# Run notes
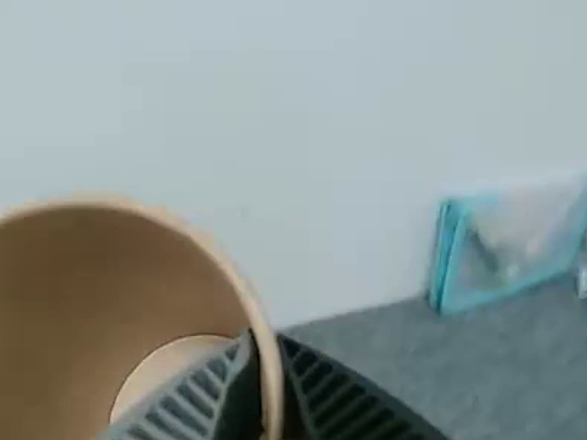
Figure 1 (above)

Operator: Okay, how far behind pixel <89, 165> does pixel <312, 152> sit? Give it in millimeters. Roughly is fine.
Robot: 76
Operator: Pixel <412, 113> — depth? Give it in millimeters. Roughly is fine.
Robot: 561
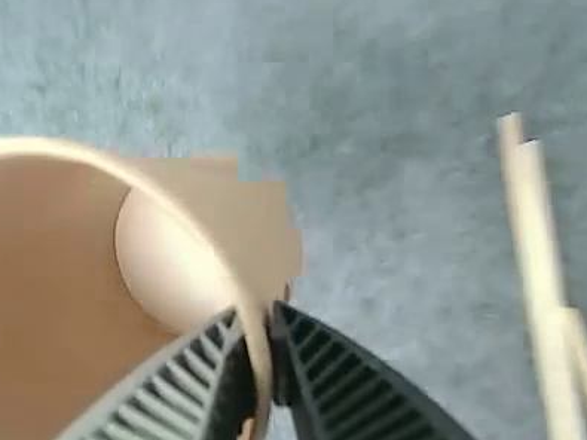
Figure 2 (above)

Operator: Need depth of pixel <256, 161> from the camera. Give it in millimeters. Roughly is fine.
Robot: 292
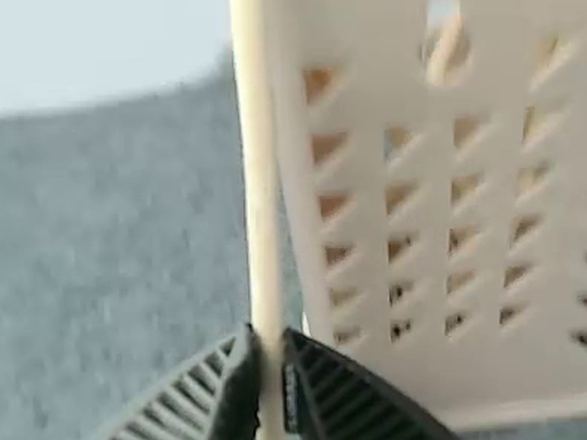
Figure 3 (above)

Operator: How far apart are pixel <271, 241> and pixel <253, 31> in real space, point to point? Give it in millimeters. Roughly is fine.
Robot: 37
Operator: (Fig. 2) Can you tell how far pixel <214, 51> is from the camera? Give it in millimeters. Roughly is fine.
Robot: 295
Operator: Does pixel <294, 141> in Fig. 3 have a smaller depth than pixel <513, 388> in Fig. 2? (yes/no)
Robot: Yes
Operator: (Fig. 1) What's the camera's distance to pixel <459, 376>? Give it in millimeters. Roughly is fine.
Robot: 453
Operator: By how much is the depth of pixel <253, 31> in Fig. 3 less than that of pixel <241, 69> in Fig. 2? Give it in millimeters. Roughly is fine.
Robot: 184
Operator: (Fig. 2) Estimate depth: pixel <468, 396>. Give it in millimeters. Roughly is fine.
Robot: 274
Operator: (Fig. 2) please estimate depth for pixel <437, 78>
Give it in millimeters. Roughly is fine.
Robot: 291
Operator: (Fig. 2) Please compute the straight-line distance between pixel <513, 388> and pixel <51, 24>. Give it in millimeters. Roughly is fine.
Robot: 251
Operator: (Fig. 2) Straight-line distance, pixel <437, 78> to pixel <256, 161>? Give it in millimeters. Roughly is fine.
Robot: 87
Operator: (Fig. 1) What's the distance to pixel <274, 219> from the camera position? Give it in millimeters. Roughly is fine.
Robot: 555
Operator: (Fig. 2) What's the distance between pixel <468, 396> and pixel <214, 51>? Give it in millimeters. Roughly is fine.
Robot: 181
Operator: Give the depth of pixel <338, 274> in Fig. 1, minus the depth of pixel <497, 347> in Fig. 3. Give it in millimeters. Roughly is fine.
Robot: 324
